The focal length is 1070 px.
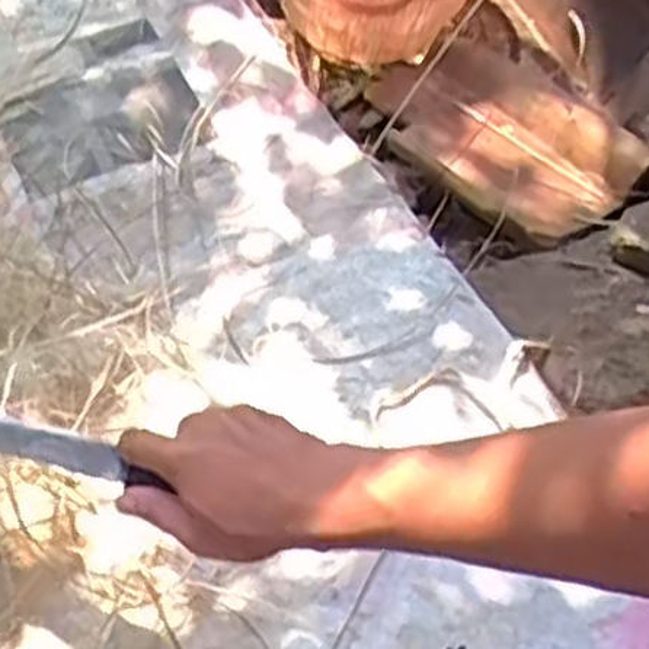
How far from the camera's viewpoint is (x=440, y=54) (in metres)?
1.161

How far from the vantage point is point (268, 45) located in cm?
121.3

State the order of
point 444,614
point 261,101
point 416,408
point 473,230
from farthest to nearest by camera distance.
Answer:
1. point 261,101
2. point 473,230
3. point 416,408
4. point 444,614

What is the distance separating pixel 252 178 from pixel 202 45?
8.91 inches

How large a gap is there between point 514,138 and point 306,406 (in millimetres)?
398

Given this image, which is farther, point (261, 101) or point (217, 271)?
point (261, 101)

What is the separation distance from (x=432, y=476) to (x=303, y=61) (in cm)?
77.5

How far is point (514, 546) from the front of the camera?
0.489 m

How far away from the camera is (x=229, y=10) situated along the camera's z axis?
124.5 centimetres

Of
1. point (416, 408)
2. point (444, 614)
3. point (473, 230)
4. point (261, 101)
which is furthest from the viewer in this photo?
point (261, 101)

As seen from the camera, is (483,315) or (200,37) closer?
(483,315)

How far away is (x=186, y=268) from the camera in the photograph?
996mm

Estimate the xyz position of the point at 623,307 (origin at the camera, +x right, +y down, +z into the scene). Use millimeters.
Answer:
(260, -15, 945)

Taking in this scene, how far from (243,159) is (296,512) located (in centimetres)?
61.7

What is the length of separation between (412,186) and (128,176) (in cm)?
28.7

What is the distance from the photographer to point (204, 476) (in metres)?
0.581

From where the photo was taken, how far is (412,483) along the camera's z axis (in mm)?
516

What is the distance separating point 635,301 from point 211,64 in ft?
1.757

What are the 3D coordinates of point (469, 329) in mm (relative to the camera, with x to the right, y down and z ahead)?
(123, 4, 918)

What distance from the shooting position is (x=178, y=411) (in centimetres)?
89.9

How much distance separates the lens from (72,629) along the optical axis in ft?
2.473

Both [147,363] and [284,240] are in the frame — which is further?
[284,240]

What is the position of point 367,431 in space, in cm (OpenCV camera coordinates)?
(3.4, 8.5, 86.0)
